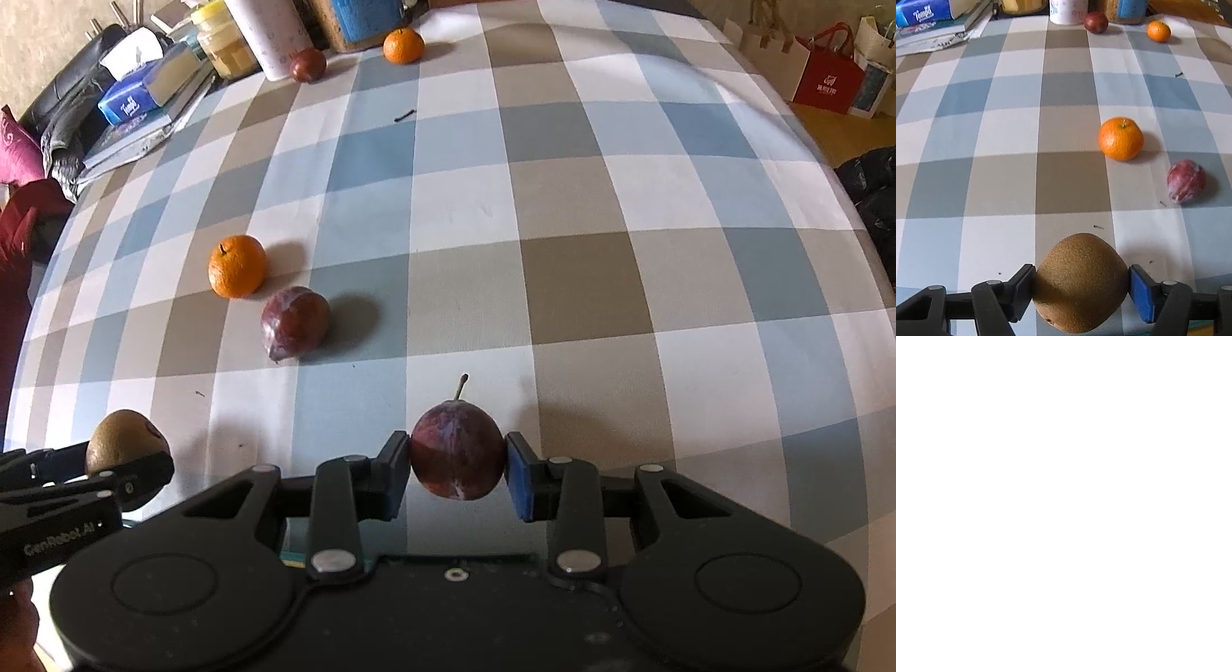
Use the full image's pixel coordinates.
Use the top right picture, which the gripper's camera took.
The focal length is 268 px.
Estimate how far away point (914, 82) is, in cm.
29.7
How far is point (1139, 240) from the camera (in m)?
0.21
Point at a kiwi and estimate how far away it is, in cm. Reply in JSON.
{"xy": [1080, 282], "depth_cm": 12.8}
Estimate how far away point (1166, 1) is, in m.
0.42
